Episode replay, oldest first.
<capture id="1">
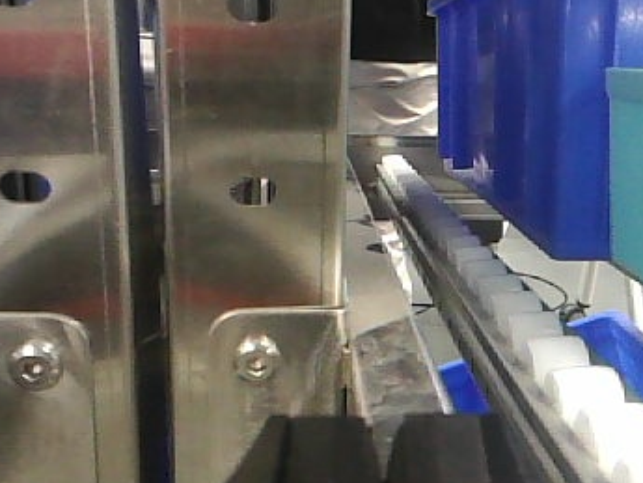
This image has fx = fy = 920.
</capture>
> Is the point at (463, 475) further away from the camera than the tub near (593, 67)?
no
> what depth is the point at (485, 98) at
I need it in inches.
26.1 inches
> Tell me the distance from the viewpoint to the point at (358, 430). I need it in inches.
4.3 inches
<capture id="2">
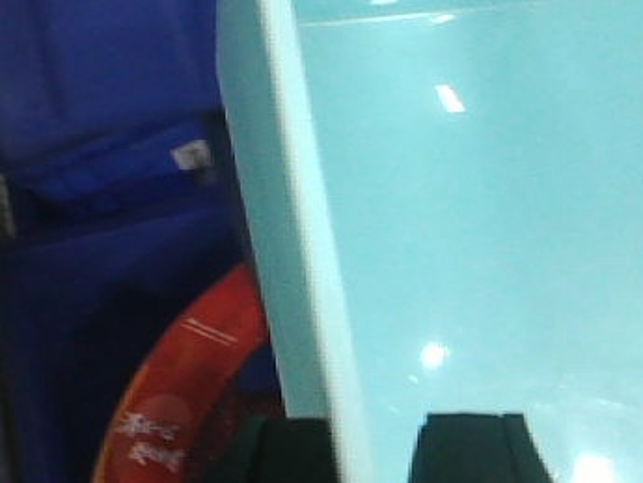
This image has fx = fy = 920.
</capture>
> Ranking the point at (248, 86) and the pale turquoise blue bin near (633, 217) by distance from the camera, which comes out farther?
the pale turquoise blue bin near (633, 217)
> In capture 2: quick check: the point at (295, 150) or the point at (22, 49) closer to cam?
the point at (295, 150)
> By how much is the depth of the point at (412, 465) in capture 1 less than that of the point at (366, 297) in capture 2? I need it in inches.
5.0 inches
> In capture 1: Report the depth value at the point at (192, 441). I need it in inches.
10.9 inches
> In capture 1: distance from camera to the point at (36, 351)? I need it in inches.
10.3 inches
